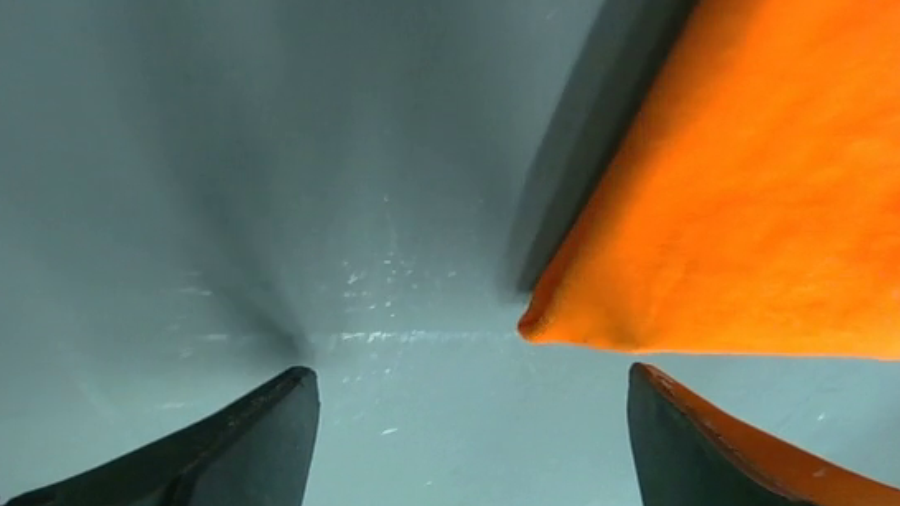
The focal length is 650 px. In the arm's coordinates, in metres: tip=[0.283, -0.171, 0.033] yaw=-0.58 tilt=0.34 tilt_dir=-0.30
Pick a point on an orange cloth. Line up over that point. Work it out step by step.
Orange cloth: at (788, 201)
Spot straight below the gripper: (447, 328)
Error right in the image ≈ 0.073 m
Error up in the image ≈ 0.034 m
Image right, in the arm's axes = (cos(yaw), sin(yaw)) = (cos(-0.58), sin(-0.58)) = (0.836, -0.548)
Image up, in the arm's axes = (-sin(yaw), cos(yaw)) = (0.548, 0.836)
Move = error right * image right + error up * image up = 0.073 * (0.836, -0.548) + 0.034 * (0.548, 0.836) = (0.080, -0.012) m
Goal = tip + move = (0.283, -0.171) + (0.080, -0.012) = (0.363, -0.183) m
Length of the move = sqrt(0.080^2 + (-0.012)^2) = 0.081 m
Already lined up (within 0.02 m)? 0.081 >= 0.02, so no
